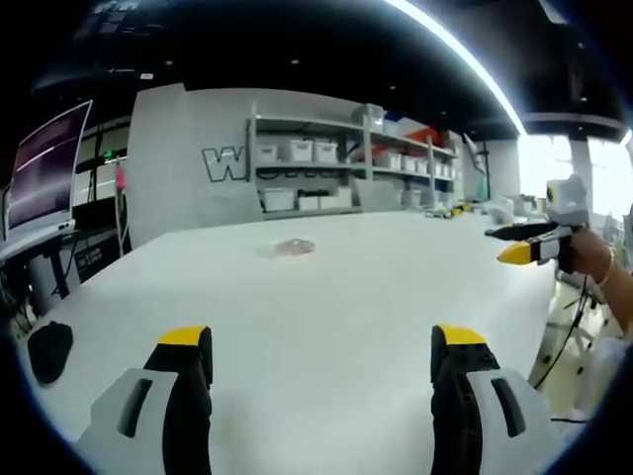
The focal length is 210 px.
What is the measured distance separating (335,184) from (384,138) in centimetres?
100.7

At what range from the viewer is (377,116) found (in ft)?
8.126

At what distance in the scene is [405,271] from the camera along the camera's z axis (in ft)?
1.133

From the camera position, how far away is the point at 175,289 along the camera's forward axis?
0.282 meters

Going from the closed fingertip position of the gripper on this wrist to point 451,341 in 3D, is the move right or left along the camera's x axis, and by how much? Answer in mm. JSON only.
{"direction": "right", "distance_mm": 64}

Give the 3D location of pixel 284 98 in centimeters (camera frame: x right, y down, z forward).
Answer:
(-52.7, -199.4, 247.4)

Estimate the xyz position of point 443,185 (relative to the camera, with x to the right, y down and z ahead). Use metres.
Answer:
(2.534, -1.094, 3.713)

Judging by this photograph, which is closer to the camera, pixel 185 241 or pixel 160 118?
pixel 185 241

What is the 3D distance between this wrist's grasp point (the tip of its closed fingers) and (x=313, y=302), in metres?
0.140

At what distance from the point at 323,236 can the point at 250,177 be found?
1.872 metres

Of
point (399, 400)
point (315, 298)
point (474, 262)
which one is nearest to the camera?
point (399, 400)

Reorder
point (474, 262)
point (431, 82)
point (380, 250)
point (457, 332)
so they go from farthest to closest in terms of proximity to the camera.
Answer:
point (431, 82), point (380, 250), point (474, 262), point (457, 332)

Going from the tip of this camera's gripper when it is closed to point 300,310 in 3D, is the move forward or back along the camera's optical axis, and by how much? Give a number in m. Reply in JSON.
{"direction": "forward", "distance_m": 0.116}

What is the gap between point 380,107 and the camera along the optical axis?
2.482 metres

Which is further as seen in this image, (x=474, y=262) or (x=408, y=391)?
(x=474, y=262)

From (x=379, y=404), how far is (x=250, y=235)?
0.729 metres

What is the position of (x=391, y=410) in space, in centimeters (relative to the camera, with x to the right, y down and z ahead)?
(4.6, 11.3, 9.7)

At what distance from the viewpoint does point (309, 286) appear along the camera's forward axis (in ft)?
1.016

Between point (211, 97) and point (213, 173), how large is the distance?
1.141m

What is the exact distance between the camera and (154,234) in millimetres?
2035

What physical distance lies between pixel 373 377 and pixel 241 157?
2738 millimetres

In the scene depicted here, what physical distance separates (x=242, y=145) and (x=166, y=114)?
128.2 centimetres

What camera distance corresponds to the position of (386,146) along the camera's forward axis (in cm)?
304.5

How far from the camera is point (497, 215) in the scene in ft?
2.766

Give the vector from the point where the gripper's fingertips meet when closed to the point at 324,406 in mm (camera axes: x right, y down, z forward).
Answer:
(5, 62, -18)

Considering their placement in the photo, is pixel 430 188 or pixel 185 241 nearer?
pixel 185 241

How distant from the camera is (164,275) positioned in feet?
1.115
